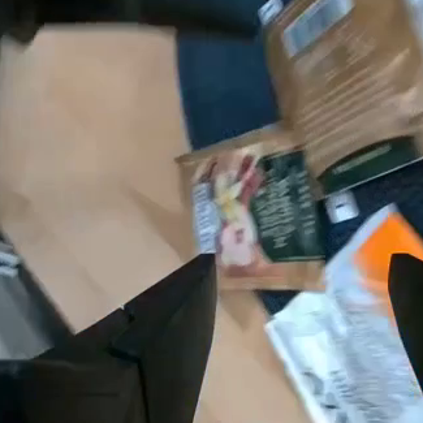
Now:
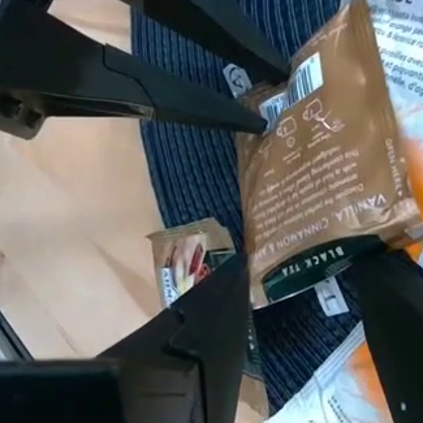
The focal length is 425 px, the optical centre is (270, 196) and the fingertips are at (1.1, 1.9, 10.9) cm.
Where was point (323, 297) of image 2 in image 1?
[334, 205]
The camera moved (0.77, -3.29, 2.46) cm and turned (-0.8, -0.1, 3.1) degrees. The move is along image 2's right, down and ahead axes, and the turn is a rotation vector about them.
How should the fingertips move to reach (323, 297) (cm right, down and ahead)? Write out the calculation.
In image 1: (334, 205)
Lens distortion: small
With the camera's turn undone = (334, 205) rotated by (0.8, 0.1, -3.1) degrees = (335, 196)
Shift in y = 196 - 297 = -101 px
Pixels from centre = 196 - 196 = 0 px
Depth = (focal length * move down - pixels from centre * move ahead) / shift = (425 * (-3.29) - 0 * 2.46) / (-101) = (-1398.25 - 0) / (-101) = -1398.25 / (-101) = 13.8 cm
Right of the camera = (x - centre x) * depth / focal length = (323 - 270) * 13.8 / 425 = 1.7 cm
Down from the camera = (y - centre y) * depth / focal length = (297 - 196) * 13.8 / 425 = 3.3 cm
From the fingertips = (right, down, depth) - fingertips = (1.7, 3.3, 13.8) - (1.1, 1.9, 10.9) = (0.6, 1.4, 2.9) cm
Is that point where the fingertips would close? no
